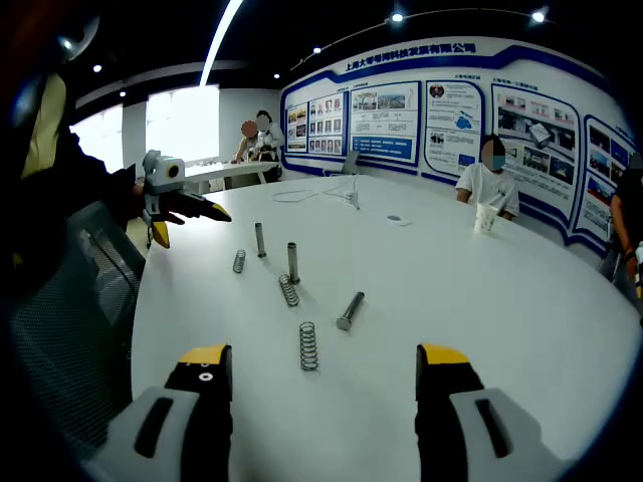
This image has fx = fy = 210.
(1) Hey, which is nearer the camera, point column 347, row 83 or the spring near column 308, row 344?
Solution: The spring near column 308, row 344.
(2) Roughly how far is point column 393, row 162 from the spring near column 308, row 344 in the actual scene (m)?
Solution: 2.631 meters.
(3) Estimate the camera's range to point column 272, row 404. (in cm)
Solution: 13.5 centimeters.
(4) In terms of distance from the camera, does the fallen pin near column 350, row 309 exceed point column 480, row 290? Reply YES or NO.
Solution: NO.
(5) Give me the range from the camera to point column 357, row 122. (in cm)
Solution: 263.8 centimeters.
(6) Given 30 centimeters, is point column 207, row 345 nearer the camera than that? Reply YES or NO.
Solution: YES.
